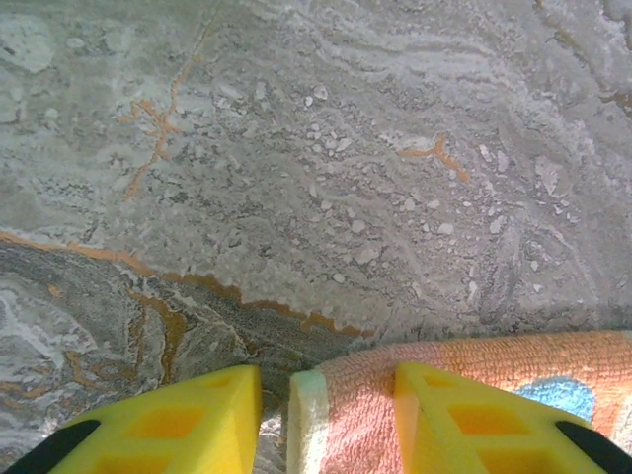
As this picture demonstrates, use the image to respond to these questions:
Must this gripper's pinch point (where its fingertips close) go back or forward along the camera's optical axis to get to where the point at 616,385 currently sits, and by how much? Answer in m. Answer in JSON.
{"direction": "forward", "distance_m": 0.019}

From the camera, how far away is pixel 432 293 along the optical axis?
10.3 cm

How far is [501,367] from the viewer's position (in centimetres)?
10.1

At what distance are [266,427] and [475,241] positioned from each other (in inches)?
2.84

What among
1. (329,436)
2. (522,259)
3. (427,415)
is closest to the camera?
(427,415)

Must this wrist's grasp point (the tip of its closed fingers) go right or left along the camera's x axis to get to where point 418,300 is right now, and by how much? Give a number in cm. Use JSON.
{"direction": "right", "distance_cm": 2.4}

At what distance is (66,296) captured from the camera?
8.0 cm

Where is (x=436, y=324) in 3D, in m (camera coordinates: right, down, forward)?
(0.031, 0.023, 0.104)

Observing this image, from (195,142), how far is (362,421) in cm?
7.4

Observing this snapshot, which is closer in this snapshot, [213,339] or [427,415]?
[427,415]

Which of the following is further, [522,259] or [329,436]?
[522,259]

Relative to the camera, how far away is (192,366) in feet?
0.291

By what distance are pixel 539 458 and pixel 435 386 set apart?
22 mm

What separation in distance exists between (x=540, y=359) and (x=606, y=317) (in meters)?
0.034

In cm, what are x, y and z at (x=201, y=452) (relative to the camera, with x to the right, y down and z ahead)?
(-1.7, 3.2, 5.6)

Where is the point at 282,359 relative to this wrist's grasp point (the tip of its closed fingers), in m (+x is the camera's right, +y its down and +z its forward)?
(-0.011, -0.005, 0.001)

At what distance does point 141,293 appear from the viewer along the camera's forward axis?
0.275 feet

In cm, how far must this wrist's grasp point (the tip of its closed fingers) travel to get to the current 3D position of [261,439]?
2.2

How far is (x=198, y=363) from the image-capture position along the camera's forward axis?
3.50 inches

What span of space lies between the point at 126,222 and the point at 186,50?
0.038 m

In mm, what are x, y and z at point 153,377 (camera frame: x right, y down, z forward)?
(-38, 32, 87)

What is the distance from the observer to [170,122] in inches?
3.18

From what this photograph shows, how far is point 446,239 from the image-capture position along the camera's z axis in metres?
0.102

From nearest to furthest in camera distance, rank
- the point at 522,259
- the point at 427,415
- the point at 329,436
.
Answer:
the point at 427,415 → the point at 329,436 → the point at 522,259

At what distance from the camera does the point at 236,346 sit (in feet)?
0.298

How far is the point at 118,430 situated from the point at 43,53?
7.0 centimetres

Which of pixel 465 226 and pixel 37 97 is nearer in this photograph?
pixel 37 97
